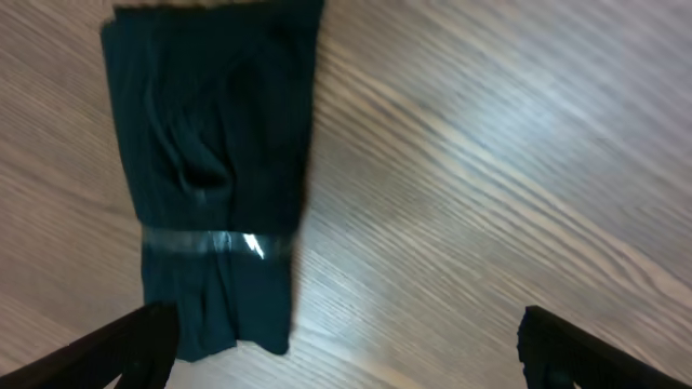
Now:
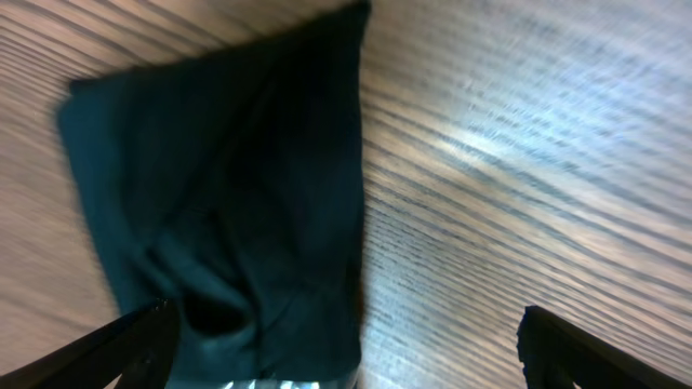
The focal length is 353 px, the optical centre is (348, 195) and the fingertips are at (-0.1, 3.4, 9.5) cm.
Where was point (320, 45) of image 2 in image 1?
[295, 13]
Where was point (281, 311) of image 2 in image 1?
[250, 181]
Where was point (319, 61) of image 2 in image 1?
[293, 22]
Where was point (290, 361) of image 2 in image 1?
[251, 217]
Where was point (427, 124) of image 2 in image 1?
[358, 76]
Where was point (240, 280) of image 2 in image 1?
[225, 157]
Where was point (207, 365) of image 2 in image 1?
[195, 214]
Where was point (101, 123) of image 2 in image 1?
[145, 40]
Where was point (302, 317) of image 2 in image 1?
[263, 187]
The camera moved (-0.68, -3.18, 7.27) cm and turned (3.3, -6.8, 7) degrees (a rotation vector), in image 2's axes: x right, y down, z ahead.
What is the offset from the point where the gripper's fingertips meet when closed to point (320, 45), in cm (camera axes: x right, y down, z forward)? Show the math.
Same point in image 1: (295, 13)
Lens distortion: small
Corrected for the turn = (295, 13) rotated by (-3.3, 6.8, -7) degrees = (318, 45)
Shift in x = 318 - 320 = -2 px, too small to triangulate
Depth ~ 11.7 cm
Right of the camera = (x - centre x) * depth / focal length = (320 - 348) * 11.7 / 353 = -0.9 cm
Down from the camera = (y - centre y) * depth / focal length = (45 - 195) * 11.7 / 353 = -5.0 cm
Offset = (right, down, depth) - fingertips = (-0.9, -5.0, 11.7) - (-0.1, 3.4, 9.5) = (-0.8, -8.4, 2.2) cm
Between the fingers? no
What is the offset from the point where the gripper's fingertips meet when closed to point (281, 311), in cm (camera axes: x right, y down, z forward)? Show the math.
Same point in image 1: (250, 181)
Lens distortion: small
Corrected for the turn = (250, 181) rotated by (-3.3, 6.8, -7) degrees = (294, 211)
Shift in y = 211 - 311 = -100 px
Pixels from centre = 211 - 195 = 16 px
Depth = (focal length * move down - pixels from centre * move ahead) / shift = (353 * (-3.18) - 16 * 7.27) / (-100) = (-1122.54 - 116.32) / (-100) = -1238.86 / (-100) = 12.4 cm
Right of the camera = (x - centre x) * depth / focal length = (281 - 348) * 12.4 / 353 = -2.4 cm
Down from the camera = (y - centre y) * depth / focal length = (311 - 195) * 12.4 / 353 = 4.1 cm
Offset = (right, down, depth) - fingertips = (-2.4, 4.1, 12.4) - (-0.1, 3.4, 9.5) = (-2.3, 0.7, 2.9) cm
Between the fingers? no
